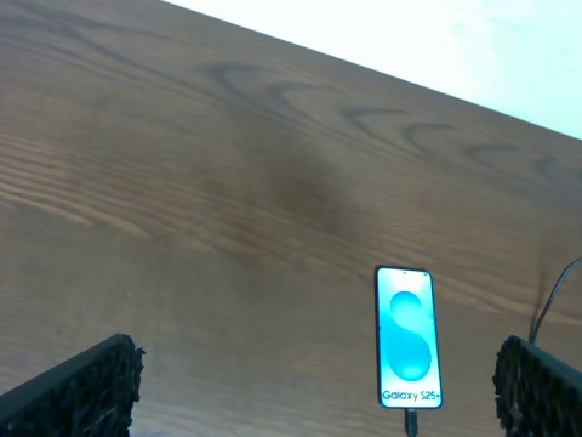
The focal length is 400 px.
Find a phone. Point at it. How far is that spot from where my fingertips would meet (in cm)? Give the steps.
Where the fingertips would meet: pixel (317, 358), depth ≈ 9.5 cm
Phone: pixel (406, 323), depth ≈ 46.7 cm
Forward = object depth − fingertip depth = 46.7 − 9.5 = 37.2 cm
Right of the fingertips ≈ 10.2 cm
Down from the fingertips ≈ 9.0 cm
Total distance = √(forward² + right² + down²) = √(37.2² + 10.2² + 9.0²) = 39.6 cm
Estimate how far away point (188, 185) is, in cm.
46.9
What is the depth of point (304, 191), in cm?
50.9
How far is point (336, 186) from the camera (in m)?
0.525
